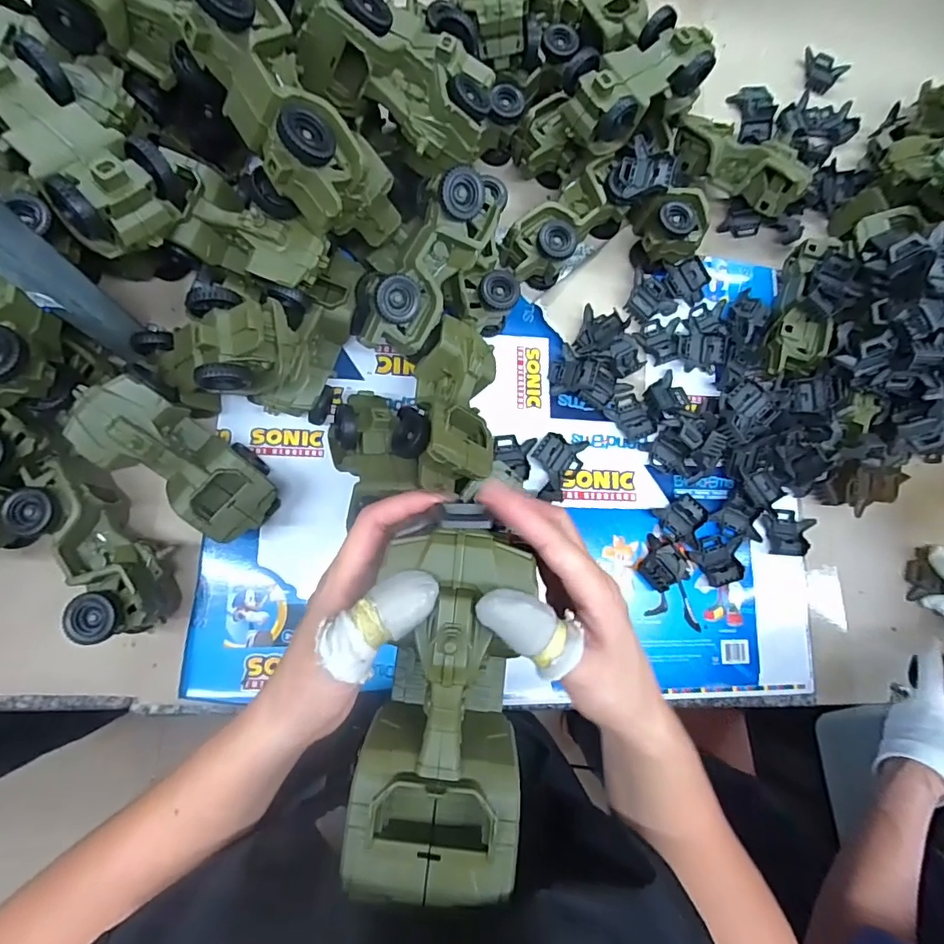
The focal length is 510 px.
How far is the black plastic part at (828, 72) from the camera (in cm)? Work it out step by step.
Endpoints: (805, 49), (848, 70)
Actual size ≈ 6.8 cm
Apparent size = √((848 - 805)² + (70 - 49)²) = 48 px
Distance = focal length × actual size / apparent size = 510 × 6.8 / 48 = 72.2 cm
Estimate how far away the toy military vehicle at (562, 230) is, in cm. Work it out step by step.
Endpoints: (500, 250), (615, 160)
Actual size ≈ 17.1 cm
Apparent size = √((615 - 500)² + (250 - 160)²) = 146 px
Distance = focal length × actual size / apparent size = 510 × 17.1 / 146 = 59.7 cm
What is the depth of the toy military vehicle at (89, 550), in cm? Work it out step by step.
Endpoints: (38, 460), (142, 633)
Actual size ≈ 19.3 cm
Apparent size = √((142 - 38)² + (633 - 460)²) = 202 px
Distance = focal length × actual size / apparent size = 510 × 19.3 / 202 = 48.7 cm
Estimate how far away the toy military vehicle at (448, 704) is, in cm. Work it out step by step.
Endpoints: (461, 504), (425, 905)
Actual size ≈ 20.0 cm
Apparent size = √((461 - 425)² + (905 - 504)²) = 403 px
Distance = focal length × actual size / apparent size = 510 × 20.0 / 403 = 25.3 cm
